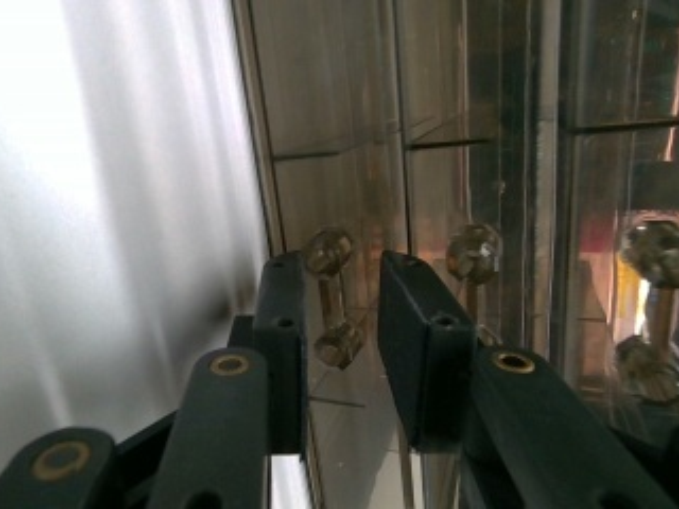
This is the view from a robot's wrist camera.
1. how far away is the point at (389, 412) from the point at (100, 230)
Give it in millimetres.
Approximately 82 millimetres.
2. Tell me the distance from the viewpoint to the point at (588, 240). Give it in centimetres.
Approximately 10.3 centimetres.
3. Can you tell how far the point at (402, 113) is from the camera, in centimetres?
Approximately 10.5 centimetres.
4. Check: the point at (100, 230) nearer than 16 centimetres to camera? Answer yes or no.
Yes.
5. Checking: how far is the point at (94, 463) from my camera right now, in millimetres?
Approximately 47 millimetres.
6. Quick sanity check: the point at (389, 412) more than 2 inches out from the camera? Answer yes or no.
Yes.
